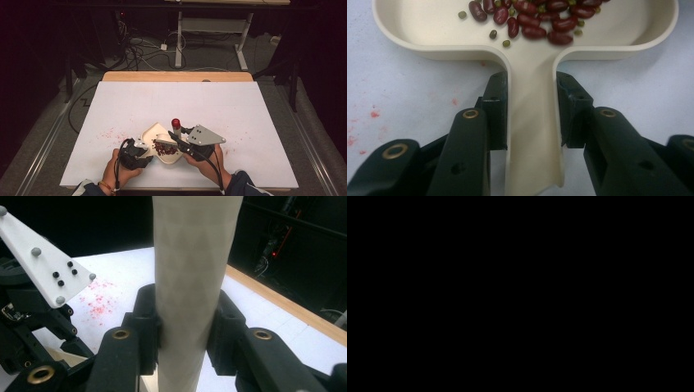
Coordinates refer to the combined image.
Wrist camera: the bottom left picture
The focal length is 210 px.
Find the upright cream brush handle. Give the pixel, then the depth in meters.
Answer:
(191, 277), 0.068 meters

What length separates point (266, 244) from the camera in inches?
71.12

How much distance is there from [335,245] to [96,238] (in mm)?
1573

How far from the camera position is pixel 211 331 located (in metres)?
0.09

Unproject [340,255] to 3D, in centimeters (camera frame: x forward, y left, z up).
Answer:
(146.4, -112.4, 26.2)

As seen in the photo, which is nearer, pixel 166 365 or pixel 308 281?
pixel 166 365

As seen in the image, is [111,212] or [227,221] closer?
[227,221]

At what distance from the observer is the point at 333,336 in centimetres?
42.6

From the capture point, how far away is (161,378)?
0.10m

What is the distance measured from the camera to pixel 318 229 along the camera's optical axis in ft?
3.10

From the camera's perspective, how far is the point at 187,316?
0.251 ft

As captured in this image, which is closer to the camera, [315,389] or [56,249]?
[315,389]

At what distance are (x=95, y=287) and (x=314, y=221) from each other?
195.4 centimetres

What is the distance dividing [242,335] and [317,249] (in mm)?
1878

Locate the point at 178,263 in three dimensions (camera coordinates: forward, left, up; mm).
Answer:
(66, -1, 9)

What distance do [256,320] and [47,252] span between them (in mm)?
354

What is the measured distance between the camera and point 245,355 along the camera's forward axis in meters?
0.07

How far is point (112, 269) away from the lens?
435mm
